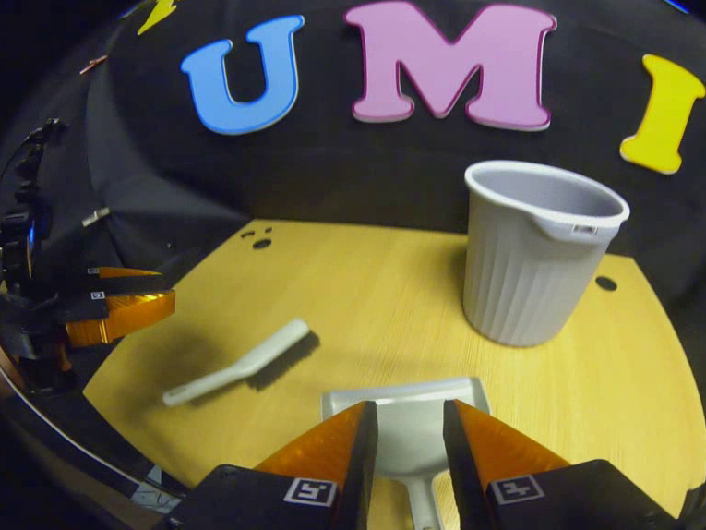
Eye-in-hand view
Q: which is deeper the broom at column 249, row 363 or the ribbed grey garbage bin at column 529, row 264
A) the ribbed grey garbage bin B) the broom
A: B) the broom
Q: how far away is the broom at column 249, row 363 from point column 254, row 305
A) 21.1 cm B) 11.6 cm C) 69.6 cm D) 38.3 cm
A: A) 21.1 cm
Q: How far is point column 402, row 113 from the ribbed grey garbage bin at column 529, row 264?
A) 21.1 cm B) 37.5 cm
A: B) 37.5 cm
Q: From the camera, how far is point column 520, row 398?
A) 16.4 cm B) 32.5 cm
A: B) 32.5 cm
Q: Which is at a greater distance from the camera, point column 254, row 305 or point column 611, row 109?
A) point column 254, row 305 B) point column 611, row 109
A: A) point column 254, row 305
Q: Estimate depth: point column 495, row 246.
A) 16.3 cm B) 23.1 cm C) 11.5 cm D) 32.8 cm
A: D) 32.8 cm
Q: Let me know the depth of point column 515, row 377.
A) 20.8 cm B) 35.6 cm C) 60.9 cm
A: B) 35.6 cm
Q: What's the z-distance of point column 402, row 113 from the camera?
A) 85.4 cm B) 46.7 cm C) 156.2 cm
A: B) 46.7 cm
